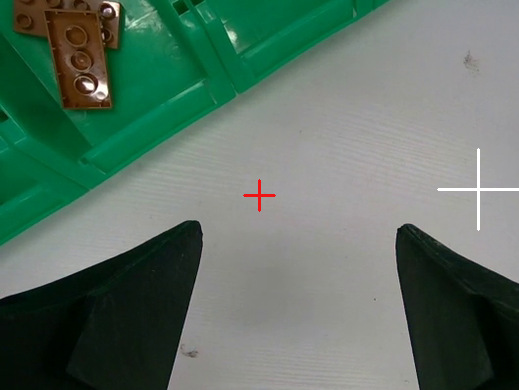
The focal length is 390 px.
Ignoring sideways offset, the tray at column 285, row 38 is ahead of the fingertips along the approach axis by 161 mm.
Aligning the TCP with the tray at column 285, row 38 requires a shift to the left.
